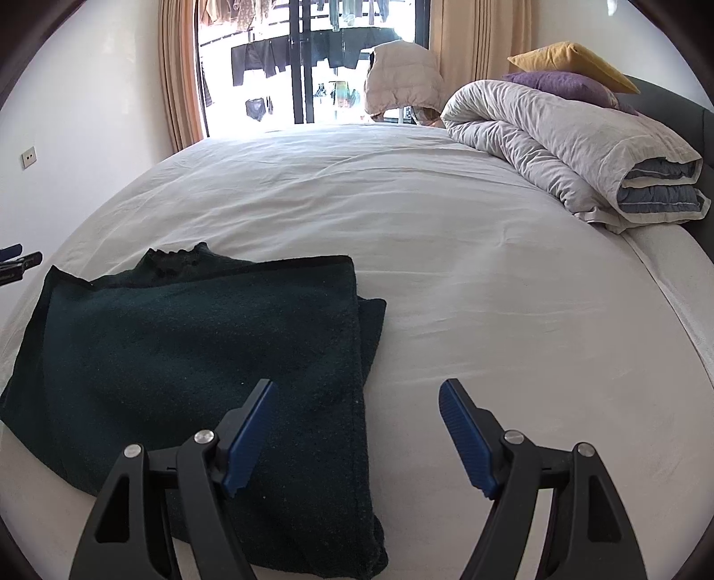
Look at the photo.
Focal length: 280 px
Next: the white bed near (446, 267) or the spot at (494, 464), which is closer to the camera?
spot at (494, 464)
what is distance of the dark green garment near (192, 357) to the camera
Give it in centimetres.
19.5
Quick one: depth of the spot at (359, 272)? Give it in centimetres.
28.8
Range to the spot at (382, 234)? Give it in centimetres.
34.3
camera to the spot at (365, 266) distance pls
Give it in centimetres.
29.7
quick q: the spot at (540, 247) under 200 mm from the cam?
No
